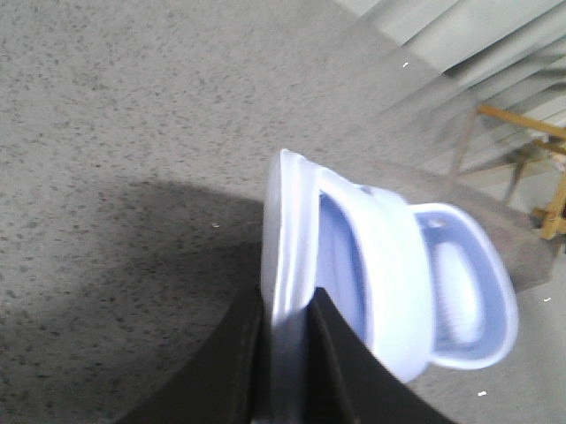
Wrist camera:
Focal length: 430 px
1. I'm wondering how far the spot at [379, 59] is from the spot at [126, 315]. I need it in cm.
50.1 centimetres
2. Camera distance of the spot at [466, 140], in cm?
74.5 centimetres
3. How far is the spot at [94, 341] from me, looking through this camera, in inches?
7.0 inches
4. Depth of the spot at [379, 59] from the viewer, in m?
0.587 metres
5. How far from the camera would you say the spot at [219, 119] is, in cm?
29.3 centimetres
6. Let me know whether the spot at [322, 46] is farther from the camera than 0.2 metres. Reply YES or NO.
YES
